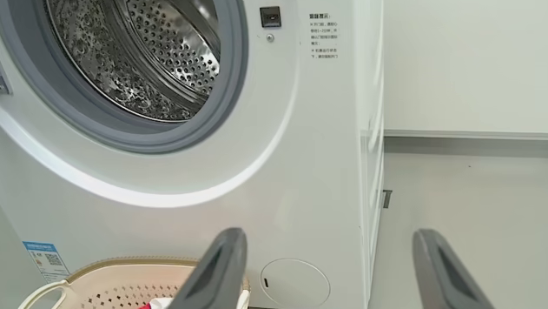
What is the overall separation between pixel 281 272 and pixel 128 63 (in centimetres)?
54.8

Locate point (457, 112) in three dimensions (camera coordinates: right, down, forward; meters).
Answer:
(0.458, -0.105, 1.063)

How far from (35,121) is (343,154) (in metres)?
0.429

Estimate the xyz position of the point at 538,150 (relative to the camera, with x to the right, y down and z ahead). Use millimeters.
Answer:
(704, -14, 1098)

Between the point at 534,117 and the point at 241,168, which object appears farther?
the point at 534,117

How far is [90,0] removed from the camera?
2.762ft

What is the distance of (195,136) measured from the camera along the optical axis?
22.02 inches

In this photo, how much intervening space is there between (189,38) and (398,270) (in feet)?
1.993

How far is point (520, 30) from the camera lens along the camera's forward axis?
0.921m

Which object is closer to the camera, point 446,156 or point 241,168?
point 241,168

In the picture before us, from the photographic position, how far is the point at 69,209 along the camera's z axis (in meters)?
0.665

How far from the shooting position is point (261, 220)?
580 mm

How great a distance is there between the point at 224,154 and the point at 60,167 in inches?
9.95

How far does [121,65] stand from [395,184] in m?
0.655

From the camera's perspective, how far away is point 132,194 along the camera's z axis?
63.4cm

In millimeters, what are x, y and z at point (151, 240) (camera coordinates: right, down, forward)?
(-184, 130, 652)

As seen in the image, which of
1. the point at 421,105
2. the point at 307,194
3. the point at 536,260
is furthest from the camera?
the point at 421,105

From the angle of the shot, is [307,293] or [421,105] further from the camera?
[421,105]

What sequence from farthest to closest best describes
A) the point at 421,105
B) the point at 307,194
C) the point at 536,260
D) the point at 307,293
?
the point at 421,105 > the point at 536,260 > the point at 307,293 > the point at 307,194

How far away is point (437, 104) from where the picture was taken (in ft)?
3.513

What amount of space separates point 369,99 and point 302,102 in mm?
117

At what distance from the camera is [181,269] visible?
0.624 meters

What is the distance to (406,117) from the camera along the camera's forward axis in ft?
3.655
